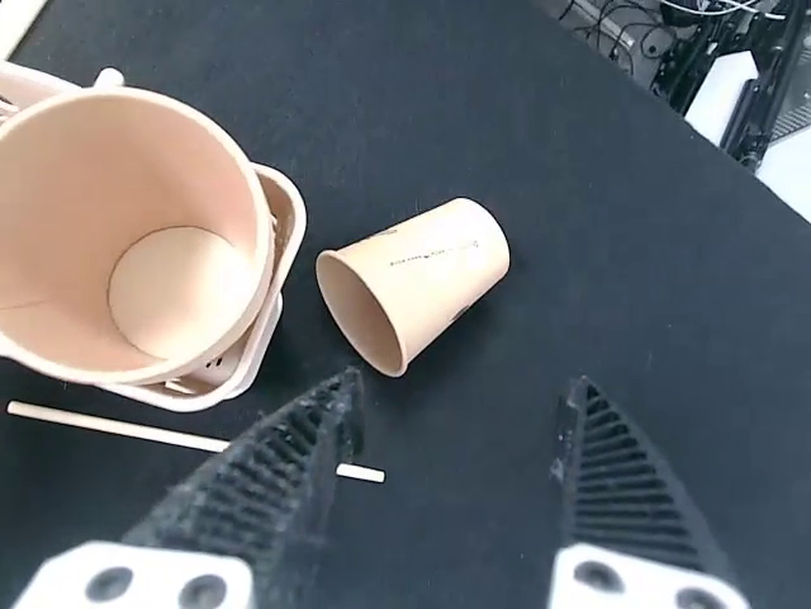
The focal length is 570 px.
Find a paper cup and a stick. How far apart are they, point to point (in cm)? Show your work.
Paper cup: at (401, 284), depth ≈ 26.9 cm
Stick: at (108, 425), depth ≈ 29.3 cm
Offset across the image ≈ 16.4 cm
Depth offset = 29.3 - 26.9 = 2.4 cm
Straight-line distance = sqrt(offset across the image^2 + depth offset^2) = sqrt(16.4^2 + 2.4^2) = 16.6 cm
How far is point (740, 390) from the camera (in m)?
0.39
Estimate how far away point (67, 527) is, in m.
0.28
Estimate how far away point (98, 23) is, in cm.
32.2
